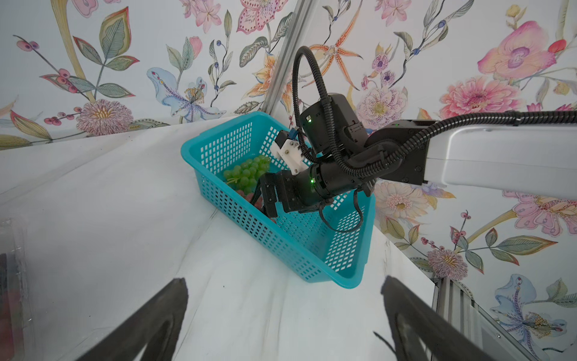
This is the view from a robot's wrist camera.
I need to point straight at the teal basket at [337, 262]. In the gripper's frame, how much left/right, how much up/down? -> Move the gripper 9.2 centimetres right and 20.5 centimetres down.
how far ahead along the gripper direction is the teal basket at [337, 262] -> It's 19.6 centimetres.
